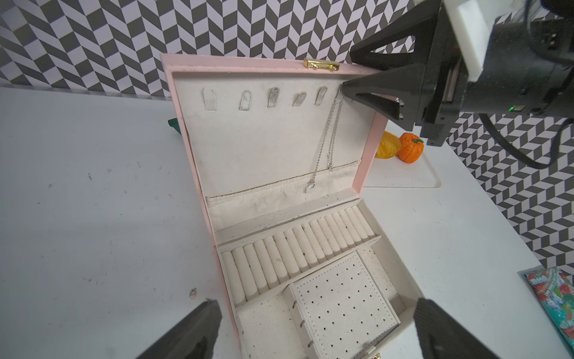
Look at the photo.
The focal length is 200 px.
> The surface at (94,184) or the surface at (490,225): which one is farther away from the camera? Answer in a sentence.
Between the surface at (94,184) and the surface at (490,225), the greater distance from the camera belongs to the surface at (490,225).
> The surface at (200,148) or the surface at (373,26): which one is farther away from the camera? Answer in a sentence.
Between the surface at (200,148) and the surface at (373,26), the greater distance from the camera belongs to the surface at (373,26).
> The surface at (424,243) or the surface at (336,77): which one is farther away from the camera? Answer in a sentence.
Between the surface at (424,243) and the surface at (336,77), the greater distance from the camera belongs to the surface at (424,243).
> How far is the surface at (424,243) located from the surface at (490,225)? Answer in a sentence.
The distance separating the surface at (424,243) and the surface at (490,225) is roughly 26.1 centimetres.
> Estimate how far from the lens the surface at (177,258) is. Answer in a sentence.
From where the picture was taken, the surface at (177,258) is about 28.0 centimetres away.
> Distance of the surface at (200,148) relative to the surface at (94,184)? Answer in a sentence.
The real-world distance between the surface at (94,184) and the surface at (200,148) is approximately 24.4 centimetres.
